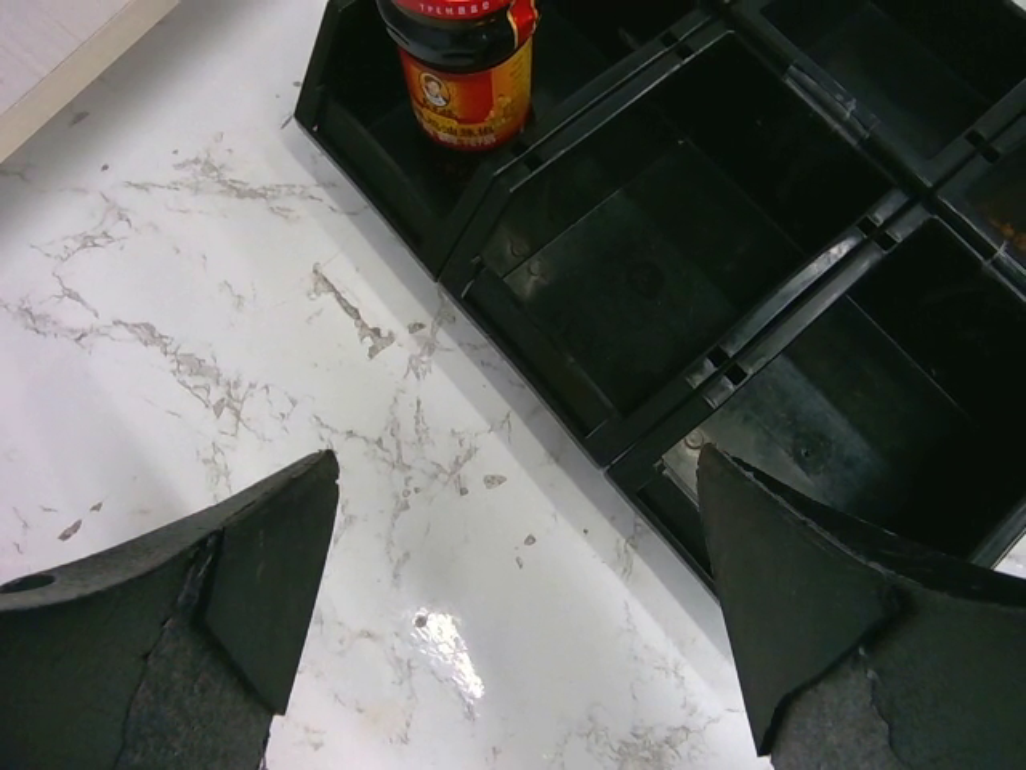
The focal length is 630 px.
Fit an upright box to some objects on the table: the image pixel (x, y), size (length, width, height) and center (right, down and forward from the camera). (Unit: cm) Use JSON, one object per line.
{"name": "black plastic bin", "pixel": [622, 263], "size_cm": [17.3, 11.8, 7.9], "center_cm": [6.9, -6.3, 29.9]}

